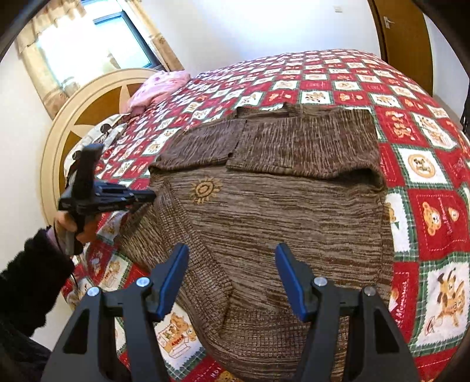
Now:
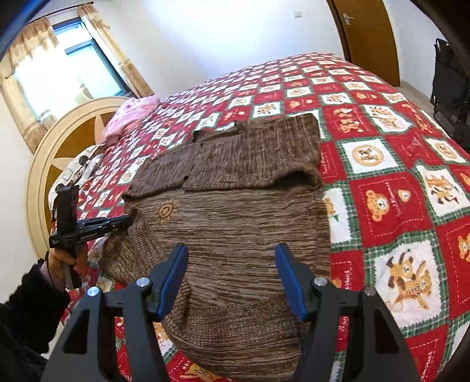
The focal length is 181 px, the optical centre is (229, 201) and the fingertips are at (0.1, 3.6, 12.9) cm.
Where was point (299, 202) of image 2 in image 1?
[363, 202]
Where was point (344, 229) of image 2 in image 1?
[404, 238]
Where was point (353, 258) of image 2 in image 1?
[410, 269]
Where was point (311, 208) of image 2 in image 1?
[377, 211]
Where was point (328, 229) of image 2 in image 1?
[391, 235]
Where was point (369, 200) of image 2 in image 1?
[425, 213]
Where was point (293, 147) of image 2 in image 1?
[353, 141]
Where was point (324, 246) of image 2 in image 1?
[389, 254]
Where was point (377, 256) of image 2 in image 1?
[430, 271]
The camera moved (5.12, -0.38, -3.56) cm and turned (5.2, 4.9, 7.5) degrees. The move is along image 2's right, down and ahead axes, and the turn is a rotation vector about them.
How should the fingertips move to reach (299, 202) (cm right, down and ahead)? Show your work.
In image 1: (363, 202)
Lens distortion: too large to triangulate
Depth ≈ 20.7 cm
Right of the camera ≈ 8.4 cm
Down from the camera ≈ 0.2 cm
Offset = (right, down, depth) − fingertips = (8.4, 0.2, 20.7) − (0.1, 3.6, 12.9) = (8.3, -3.4, 7.8) cm
If I closed now, would that point be between the fingertips? no
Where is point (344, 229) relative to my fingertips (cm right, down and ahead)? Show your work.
In image 1: (404, 238)
Lens distortion: too large to triangulate
Depth ≈ 16.3 cm
Right of the camera ≈ 12.3 cm
Down from the camera ≈ 3.0 cm
Offset = (right, down, depth) − fingertips = (12.3, 3.0, 16.3) − (0.1, 3.6, 12.9) = (12.2, -0.6, 3.4) cm
If I closed now, would that point be between the fingertips? no
